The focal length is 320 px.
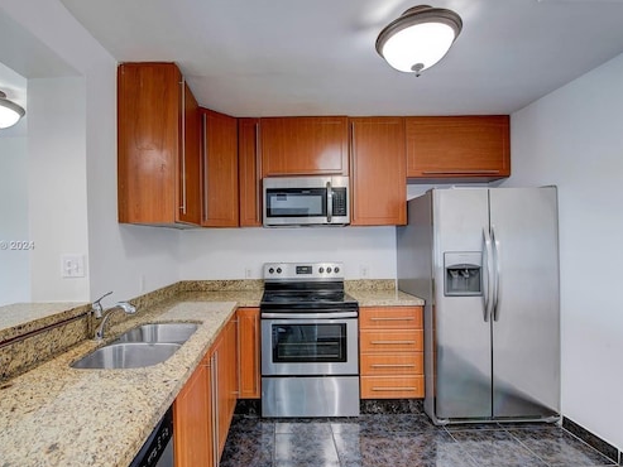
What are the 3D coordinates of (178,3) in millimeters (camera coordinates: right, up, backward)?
(-603, 1028, -1400)

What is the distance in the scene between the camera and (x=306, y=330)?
2465mm

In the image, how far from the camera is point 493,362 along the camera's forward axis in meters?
2.41

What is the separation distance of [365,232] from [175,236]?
1822mm

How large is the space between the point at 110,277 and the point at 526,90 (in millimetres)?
3080

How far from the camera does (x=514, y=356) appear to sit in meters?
2.43

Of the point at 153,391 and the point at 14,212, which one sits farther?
the point at 14,212

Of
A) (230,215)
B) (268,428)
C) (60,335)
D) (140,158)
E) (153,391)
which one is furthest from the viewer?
(230,215)

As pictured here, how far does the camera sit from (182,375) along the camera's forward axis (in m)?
1.04

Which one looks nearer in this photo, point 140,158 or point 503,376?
point 140,158

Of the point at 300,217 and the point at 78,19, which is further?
the point at 300,217

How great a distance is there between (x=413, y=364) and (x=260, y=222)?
66.5 inches

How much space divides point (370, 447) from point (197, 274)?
202cm

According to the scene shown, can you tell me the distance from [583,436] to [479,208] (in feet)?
5.41

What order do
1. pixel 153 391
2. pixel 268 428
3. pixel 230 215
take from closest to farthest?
pixel 153 391
pixel 268 428
pixel 230 215

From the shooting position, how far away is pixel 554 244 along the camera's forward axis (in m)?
2.51

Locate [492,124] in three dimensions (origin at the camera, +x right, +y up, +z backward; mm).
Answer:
(1535, 938, -2994)

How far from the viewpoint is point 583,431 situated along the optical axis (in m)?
2.28

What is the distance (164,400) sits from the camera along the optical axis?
88 cm

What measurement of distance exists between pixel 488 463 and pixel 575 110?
239 cm

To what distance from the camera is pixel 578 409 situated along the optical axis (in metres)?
2.33

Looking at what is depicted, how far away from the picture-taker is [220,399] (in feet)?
5.79

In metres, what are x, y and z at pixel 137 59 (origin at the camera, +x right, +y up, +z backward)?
(-1.04, 1.02, -1.81)
